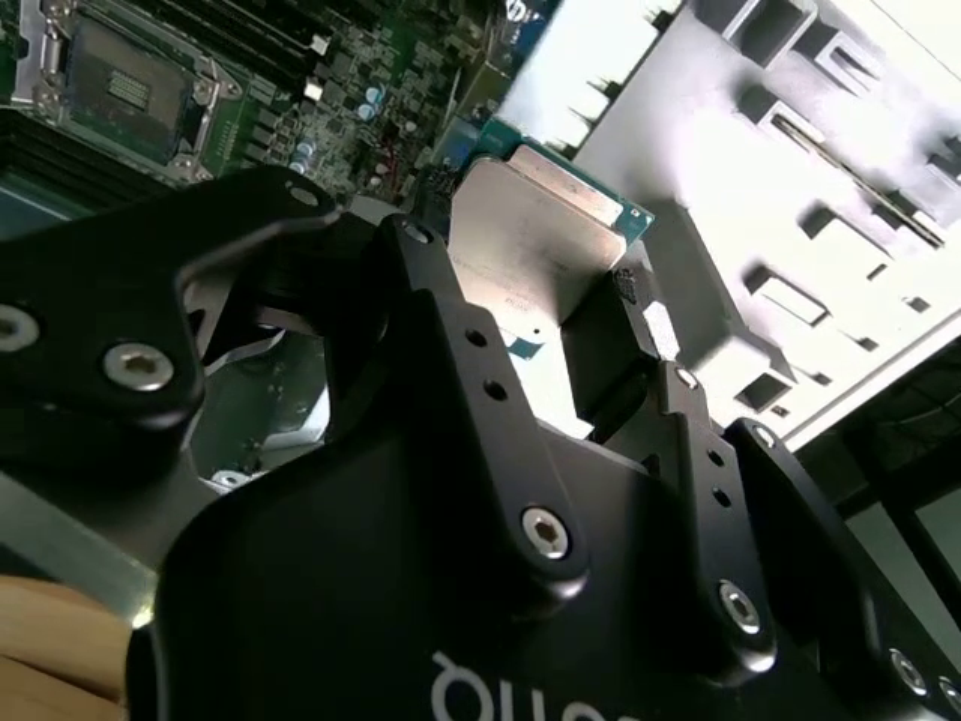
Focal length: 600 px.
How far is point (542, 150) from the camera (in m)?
0.135
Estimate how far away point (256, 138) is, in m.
0.323
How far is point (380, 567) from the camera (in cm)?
6.3
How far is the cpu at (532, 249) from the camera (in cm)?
15.7
